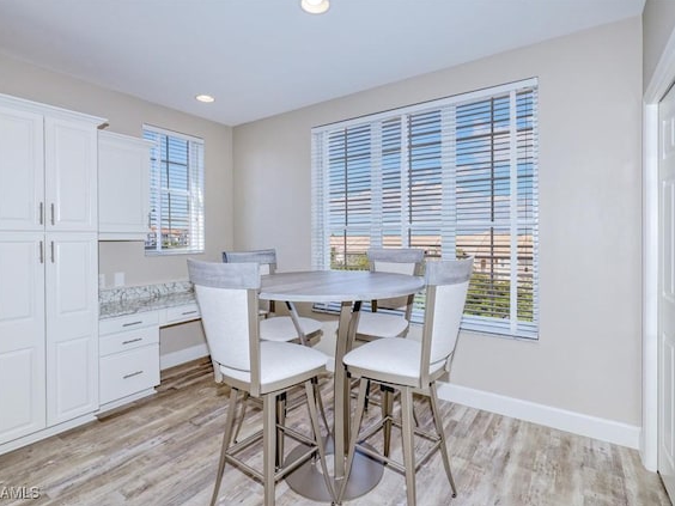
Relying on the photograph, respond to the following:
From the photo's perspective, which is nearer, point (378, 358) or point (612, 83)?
point (378, 358)

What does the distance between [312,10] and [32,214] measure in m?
2.20

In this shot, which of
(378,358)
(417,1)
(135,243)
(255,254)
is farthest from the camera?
(135,243)

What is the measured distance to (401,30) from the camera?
249 cm

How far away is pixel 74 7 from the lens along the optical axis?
87.4 inches

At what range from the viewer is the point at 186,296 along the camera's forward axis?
3.74 meters

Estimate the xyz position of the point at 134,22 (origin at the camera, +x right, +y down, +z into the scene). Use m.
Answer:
(-1.27, -1.45, 2.37)

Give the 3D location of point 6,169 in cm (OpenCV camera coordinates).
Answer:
(-205, -52, 235)

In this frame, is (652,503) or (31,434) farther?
(31,434)

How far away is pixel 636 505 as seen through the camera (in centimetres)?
187

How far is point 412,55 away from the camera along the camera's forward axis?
2837 millimetres

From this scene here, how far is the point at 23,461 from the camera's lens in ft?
7.56

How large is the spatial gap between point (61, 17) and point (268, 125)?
2128 millimetres

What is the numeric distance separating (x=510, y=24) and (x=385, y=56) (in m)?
0.87

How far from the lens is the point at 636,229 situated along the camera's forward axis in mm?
2331

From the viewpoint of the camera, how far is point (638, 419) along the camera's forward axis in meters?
2.35

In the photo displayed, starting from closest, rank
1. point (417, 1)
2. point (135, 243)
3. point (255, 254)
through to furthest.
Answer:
1. point (417, 1)
2. point (255, 254)
3. point (135, 243)

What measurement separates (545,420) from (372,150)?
101 inches

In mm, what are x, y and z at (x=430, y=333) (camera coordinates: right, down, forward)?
(408, 353, 1659)

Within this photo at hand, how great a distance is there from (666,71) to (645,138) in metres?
0.51

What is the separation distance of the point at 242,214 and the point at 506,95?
3.04 meters

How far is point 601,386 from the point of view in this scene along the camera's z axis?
2.46 m

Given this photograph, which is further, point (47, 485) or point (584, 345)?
point (584, 345)
